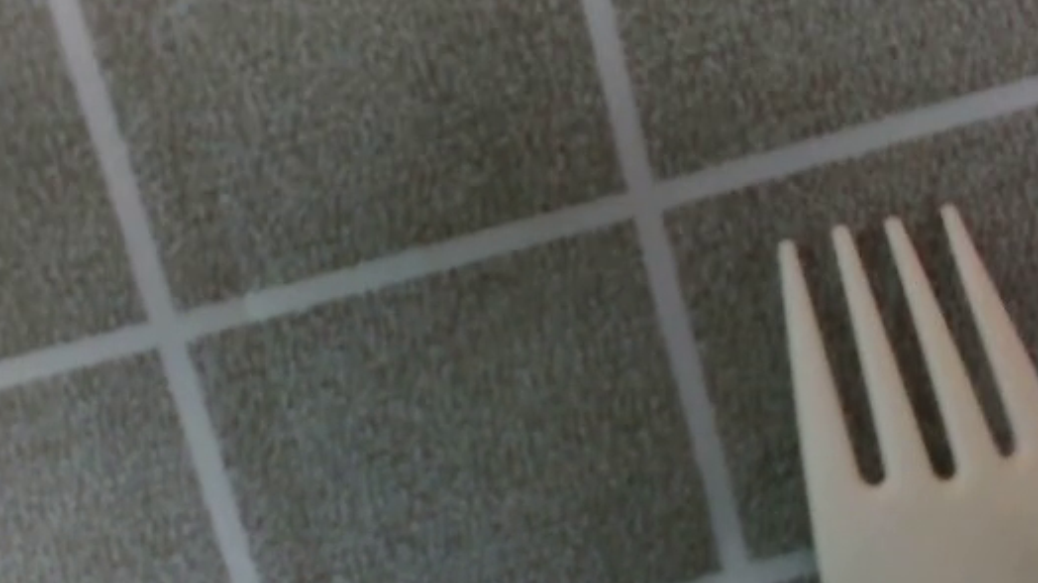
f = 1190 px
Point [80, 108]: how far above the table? 0 mm
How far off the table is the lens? 128 mm
